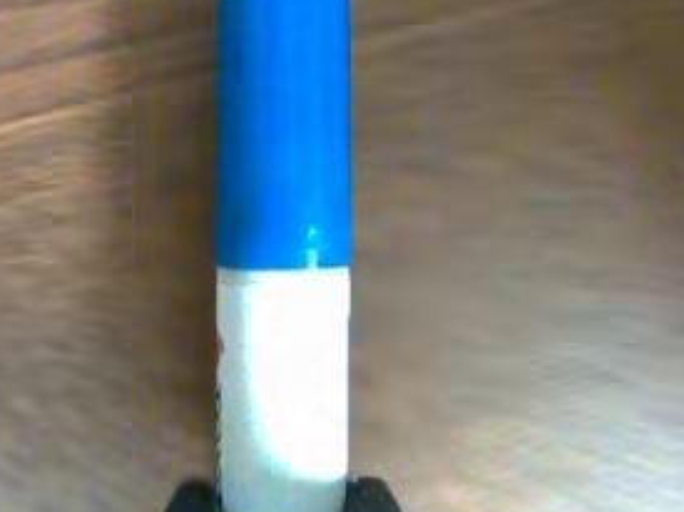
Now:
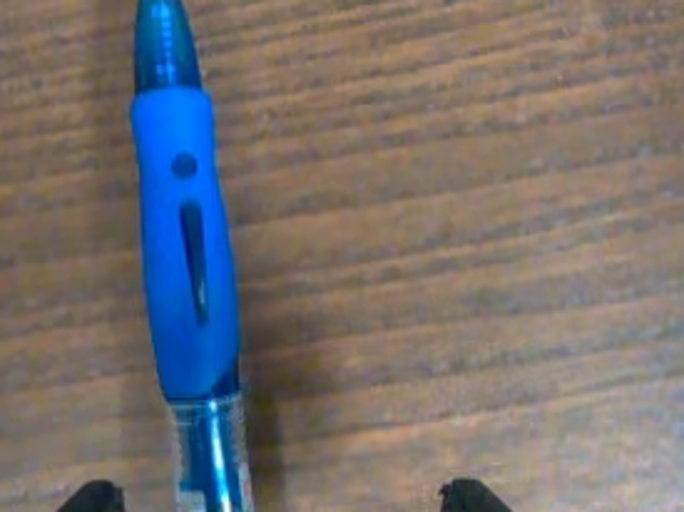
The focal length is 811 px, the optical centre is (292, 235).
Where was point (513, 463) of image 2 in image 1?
[59, 174]
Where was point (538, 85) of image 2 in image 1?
out of view
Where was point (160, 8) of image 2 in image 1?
out of view
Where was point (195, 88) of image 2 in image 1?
out of view
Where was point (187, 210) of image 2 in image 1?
out of view
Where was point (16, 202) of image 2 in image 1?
out of view
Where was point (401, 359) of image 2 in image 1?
out of view
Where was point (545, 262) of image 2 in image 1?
out of view
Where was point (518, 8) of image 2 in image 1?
out of view
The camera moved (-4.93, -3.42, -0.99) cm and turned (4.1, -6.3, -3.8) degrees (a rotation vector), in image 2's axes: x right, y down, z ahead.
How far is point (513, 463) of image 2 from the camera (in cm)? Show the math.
In image 1: (59, 174)
Lens distortion: small
Corrected for the turn = (59, 174) rotated by (-4.1, 6.3, 3.8) degrees = (156, 221)
Shift in x = 156 − 513 = -357 px
Pixels from centre = 156 − 292 = -136 px
Depth = (focal length × move right − pixels from centre × move ahead) ÷ shift = (811 × (-4.93) − (-136) × (-0.99)) ÷ (-357) = (-3998.23 − 134.64) ÷ (-357) = -4132.87 ÷ (-357) = 11.6 cm
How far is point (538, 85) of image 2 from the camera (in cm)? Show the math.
In image 1: out of view, so can't triangulate
Estimated depth ≈ 11.3 cm
